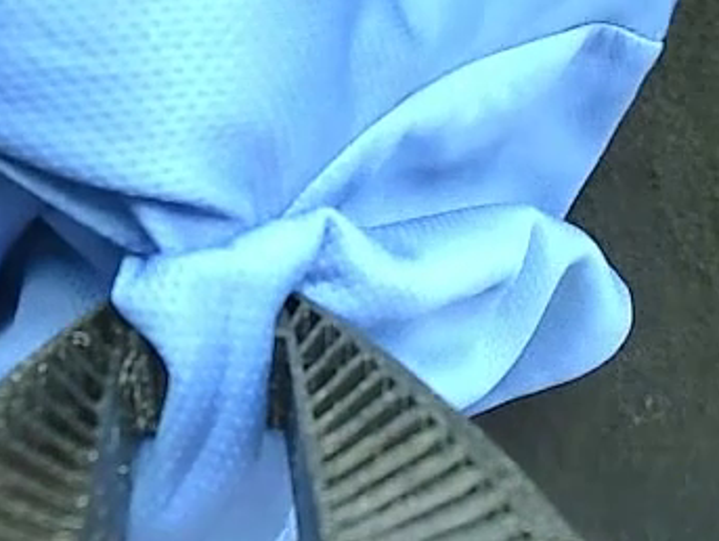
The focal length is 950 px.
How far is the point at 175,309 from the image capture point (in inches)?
4.91

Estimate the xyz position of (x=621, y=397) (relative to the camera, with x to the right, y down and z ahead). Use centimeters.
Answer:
(7.9, 3.8, 30.3)

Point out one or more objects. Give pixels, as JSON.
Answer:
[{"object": "shirt", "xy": [275, 89]}]

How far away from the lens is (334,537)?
0.092m

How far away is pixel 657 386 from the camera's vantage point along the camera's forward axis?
0.303 metres

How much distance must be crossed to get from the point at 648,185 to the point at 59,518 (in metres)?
0.236

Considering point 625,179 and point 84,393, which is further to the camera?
point 625,179

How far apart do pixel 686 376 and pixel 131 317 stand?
0.223 m

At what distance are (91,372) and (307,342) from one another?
27 mm

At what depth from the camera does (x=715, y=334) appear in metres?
0.301

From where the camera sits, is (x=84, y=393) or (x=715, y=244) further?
(x=715, y=244)

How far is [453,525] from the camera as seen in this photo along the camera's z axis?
9.3 centimetres

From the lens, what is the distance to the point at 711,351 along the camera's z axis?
0.302 meters

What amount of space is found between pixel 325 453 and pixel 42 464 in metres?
0.029

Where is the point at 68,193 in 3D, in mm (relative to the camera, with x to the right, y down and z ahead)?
(-39, -10, 125)

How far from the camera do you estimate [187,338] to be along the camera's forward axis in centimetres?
12.5

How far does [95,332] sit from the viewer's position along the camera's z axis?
12.1cm
